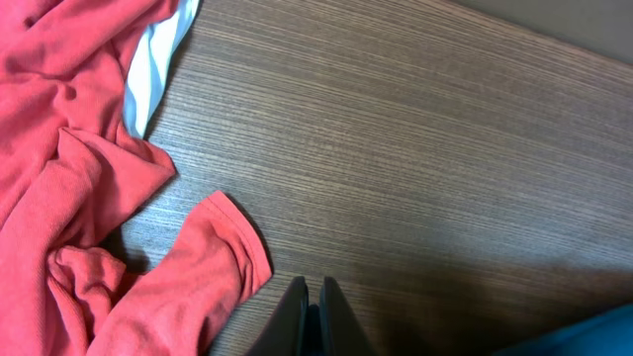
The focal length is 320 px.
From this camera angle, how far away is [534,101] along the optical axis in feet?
0.88

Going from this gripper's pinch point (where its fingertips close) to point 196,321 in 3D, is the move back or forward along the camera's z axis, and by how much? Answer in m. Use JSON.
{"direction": "forward", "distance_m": 0.093}

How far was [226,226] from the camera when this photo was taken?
21.3 cm

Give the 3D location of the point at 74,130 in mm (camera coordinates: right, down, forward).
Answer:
(-143, -29, 188)

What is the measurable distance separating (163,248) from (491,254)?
0.783 feet

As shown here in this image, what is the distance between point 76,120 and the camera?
0.19 metres

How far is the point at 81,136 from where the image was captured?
0.19 metres

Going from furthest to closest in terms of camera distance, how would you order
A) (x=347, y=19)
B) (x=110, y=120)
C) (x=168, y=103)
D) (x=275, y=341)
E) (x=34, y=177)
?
(x=347, y=19)
(x=168, y=103)
(x=110, y=120)
(x=34, y=177)
(x=275, y=341)

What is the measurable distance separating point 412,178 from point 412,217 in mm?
29

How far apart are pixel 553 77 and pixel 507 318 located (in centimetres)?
20.6

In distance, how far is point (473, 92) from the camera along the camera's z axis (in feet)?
0.86

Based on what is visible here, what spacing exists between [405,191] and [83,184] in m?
0.21

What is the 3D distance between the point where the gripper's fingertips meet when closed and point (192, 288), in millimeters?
127

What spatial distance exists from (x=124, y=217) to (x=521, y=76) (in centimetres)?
32.6

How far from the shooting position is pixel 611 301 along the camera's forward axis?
0.25 metres

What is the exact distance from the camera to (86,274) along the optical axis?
6.87 inches

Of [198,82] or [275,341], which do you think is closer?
[275,341]

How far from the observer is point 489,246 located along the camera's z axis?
0.805 feet

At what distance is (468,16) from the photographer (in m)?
0.27

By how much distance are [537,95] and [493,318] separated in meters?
0.19

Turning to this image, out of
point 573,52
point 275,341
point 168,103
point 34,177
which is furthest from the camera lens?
point 573,52

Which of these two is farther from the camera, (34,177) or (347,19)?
(347,19)

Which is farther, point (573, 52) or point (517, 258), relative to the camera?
point (573, 52)

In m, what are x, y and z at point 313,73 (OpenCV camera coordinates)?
(-0.003, -0.080, 0.246)

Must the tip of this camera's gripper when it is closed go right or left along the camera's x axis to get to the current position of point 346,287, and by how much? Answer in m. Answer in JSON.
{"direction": "right", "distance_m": 0.022}

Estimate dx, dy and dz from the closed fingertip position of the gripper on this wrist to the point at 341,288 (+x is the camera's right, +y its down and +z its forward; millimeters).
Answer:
(19, 44, 131)

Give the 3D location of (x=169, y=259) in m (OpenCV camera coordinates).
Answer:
(-0.090, 0.049, 0.195)
